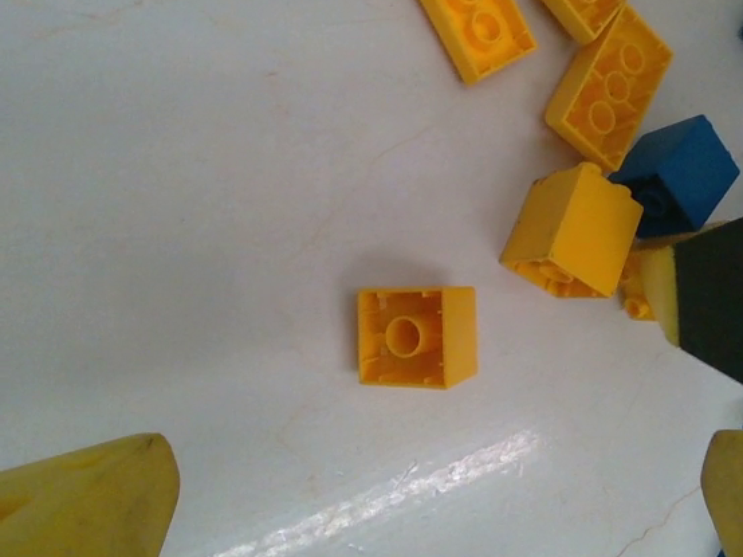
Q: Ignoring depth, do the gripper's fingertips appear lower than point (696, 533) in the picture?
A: No.
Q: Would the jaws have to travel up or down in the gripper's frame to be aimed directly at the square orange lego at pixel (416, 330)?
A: The gripper should go down.
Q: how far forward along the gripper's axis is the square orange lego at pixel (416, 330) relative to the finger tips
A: Still 77mm.
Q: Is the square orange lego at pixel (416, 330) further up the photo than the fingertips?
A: Yes.
